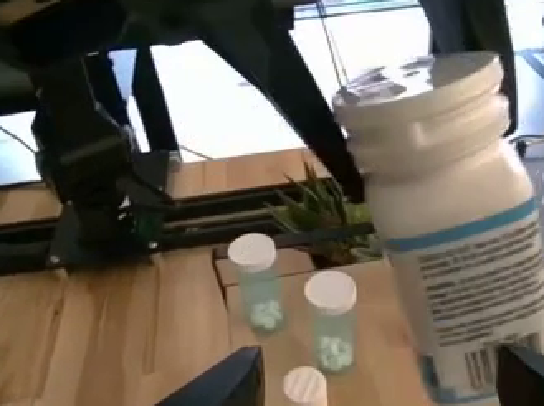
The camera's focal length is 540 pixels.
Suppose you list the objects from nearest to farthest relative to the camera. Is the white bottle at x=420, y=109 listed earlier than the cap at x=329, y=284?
Yes
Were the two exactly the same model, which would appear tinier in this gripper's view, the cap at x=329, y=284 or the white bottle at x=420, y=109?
The cap
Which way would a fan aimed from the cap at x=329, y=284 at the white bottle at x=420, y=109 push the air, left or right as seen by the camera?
Right
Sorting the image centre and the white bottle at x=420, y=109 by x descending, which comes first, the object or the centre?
The object
